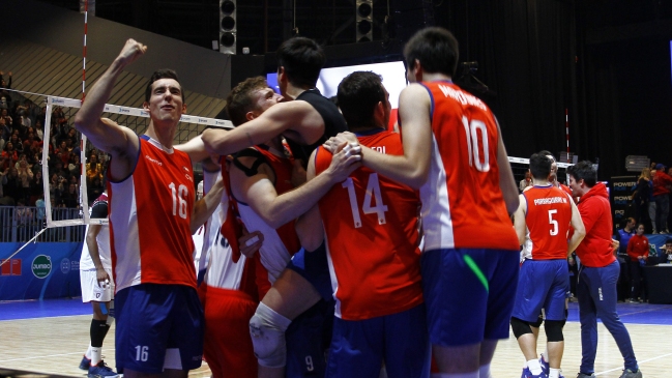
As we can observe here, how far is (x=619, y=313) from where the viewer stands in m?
14.3

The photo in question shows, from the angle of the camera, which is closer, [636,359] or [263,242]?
[263,242]

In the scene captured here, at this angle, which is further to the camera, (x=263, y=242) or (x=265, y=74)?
(x=265, y=74)

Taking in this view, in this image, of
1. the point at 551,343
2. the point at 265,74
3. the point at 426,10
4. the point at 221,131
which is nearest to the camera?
the point at 221,131

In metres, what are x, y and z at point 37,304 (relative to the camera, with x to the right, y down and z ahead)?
(-6.21, 2.42, 14.85)

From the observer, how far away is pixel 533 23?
61.9ft

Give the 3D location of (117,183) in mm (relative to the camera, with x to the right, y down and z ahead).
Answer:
(-1096, -26, 3576)

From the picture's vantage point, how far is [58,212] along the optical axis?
1559 centimetres

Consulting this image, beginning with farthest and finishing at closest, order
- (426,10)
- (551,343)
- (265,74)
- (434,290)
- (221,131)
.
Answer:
(265,74)
(426,10)
(551,343)
(221,131)
(434,290)

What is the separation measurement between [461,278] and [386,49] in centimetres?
1305

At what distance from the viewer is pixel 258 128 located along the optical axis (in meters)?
3.00

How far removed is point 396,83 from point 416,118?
1222 centimetres

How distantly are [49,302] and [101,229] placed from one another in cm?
816

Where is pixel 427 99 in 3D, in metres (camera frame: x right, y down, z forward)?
(0.37, -0.36, 2.86)

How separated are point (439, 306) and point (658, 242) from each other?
1646 cm

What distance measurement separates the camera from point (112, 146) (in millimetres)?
3465

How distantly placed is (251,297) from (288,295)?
0.55m

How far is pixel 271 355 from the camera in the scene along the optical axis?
320 centimetres

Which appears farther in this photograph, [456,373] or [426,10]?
[426,10]

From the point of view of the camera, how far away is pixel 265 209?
3025mm

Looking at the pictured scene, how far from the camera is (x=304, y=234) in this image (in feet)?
10.0

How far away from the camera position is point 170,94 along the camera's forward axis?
382 cm

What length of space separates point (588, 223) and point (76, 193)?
522 inches
